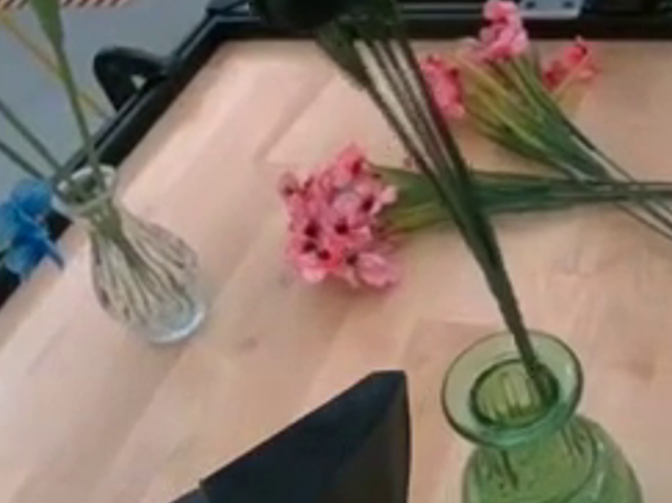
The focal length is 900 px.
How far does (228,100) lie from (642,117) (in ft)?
1.149

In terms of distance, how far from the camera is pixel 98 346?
60.5 cm

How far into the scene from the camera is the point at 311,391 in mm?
520

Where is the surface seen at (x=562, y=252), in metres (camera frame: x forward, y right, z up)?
(0.531, 0.138, -0.001)

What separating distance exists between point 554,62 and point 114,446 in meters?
0.395

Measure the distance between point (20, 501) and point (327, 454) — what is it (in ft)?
1.621

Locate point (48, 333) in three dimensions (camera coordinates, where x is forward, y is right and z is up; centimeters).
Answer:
(63.2, -18.2, -5.3)

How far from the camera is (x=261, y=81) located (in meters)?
0.789

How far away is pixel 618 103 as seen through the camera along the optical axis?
61.7cm

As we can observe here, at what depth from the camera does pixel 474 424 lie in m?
0.304

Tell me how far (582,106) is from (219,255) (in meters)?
0.274

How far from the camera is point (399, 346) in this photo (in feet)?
1.706

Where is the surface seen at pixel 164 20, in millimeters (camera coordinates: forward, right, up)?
(2965, -512, 719)

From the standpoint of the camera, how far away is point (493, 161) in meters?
0.605

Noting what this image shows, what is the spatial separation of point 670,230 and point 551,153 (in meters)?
0.098

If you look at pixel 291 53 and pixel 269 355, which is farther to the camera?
pixel 291 53

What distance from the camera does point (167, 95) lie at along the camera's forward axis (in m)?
0.801

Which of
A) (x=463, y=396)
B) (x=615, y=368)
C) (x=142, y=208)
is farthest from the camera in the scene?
(x=142, y=208)

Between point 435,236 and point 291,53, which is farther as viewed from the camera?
point 291,53

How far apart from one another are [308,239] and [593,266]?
0.174m

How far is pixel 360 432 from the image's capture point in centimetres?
8.7

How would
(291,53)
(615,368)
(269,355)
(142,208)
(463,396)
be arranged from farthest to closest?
(291,53) > (142,208) > (269,355) > (615,368) > (463,396)
